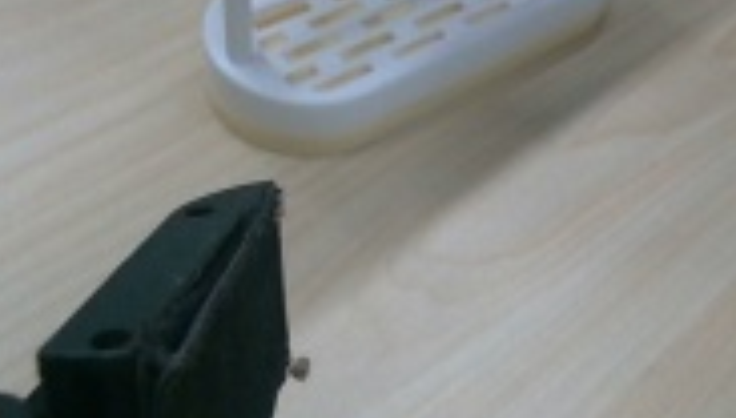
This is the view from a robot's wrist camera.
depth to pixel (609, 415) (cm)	23.1
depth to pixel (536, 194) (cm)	27.7
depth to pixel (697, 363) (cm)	24.2
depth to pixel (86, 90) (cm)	29.2
